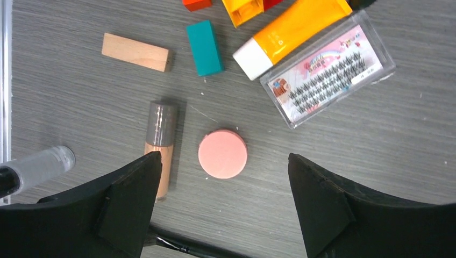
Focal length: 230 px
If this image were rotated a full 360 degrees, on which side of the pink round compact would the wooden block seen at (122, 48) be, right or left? left
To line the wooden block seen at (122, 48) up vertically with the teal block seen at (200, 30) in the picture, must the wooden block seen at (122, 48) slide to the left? no
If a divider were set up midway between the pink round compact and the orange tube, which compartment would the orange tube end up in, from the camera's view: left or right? right
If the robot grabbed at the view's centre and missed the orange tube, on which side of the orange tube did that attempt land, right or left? left
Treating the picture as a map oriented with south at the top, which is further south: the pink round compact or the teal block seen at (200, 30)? the teal block
